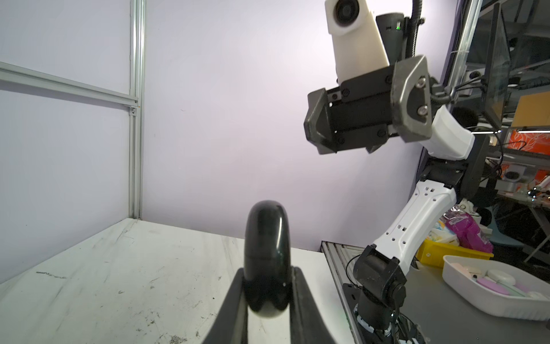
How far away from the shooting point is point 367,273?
1.251ft

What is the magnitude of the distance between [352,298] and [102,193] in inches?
30.51

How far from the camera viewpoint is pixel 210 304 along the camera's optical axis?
0.407 metres

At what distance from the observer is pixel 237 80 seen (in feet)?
2.163

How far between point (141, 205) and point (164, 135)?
0.277 m

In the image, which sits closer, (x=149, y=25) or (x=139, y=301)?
(x=139, y=301)

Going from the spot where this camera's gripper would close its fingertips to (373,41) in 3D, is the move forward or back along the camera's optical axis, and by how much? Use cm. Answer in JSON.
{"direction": "forward", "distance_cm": 9.1}

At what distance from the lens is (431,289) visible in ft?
1.797

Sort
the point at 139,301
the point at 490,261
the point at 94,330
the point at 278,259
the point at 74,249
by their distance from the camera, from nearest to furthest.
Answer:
the point at 278,259 → the point at 94,330 → the point at 139,301 → the point at 74,249 → the point at 490,261

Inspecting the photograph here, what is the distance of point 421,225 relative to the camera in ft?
1.219

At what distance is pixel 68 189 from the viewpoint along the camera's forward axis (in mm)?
510

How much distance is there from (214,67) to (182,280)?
60.2 cm

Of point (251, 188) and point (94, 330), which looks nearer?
point (94, 330)

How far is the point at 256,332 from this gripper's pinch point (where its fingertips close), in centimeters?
36.1

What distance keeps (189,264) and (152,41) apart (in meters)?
0.680

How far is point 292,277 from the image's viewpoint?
8.5cm

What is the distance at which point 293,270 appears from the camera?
0.089 meters

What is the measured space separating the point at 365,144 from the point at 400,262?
276mm

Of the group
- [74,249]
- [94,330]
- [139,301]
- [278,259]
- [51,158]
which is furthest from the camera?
[74,249]

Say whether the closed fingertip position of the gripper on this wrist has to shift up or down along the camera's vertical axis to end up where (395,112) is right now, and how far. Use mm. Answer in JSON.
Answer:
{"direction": "up", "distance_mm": 89}

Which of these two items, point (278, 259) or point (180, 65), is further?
point (180, 65)

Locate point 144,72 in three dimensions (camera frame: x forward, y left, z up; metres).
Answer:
(0.671, 0.433, 0.315)

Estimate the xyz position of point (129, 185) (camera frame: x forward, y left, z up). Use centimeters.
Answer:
(71.5, 51.9, -5.4)

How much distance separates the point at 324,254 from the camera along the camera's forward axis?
67.1cm

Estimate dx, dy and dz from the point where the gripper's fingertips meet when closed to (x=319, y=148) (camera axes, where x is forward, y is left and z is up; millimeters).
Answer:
(99, -50, 71)

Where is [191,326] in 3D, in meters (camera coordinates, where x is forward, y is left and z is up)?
(0.359, 0.144, -0.272)

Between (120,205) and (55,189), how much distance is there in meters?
0.216
